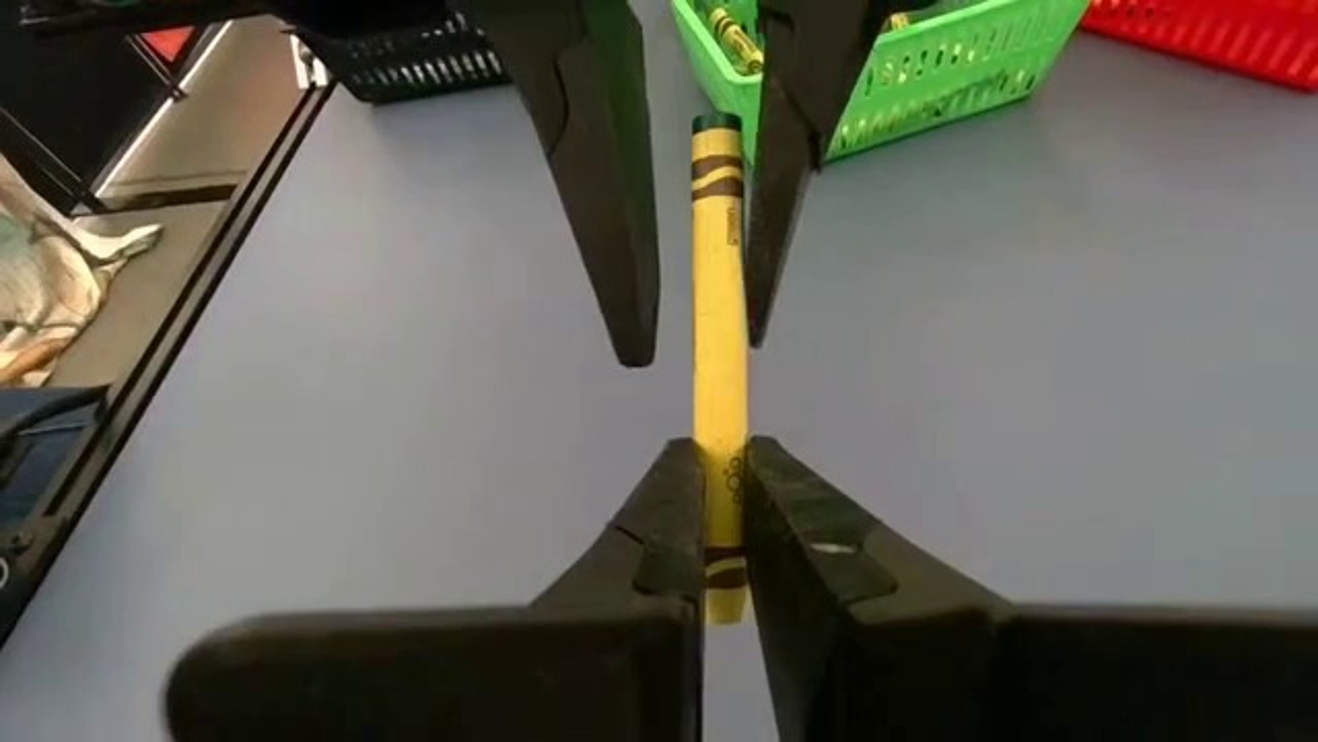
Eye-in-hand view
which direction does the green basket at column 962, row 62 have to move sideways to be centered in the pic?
left
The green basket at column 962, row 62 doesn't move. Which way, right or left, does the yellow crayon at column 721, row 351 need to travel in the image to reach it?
right
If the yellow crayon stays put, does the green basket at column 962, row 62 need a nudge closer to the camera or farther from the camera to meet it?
closer
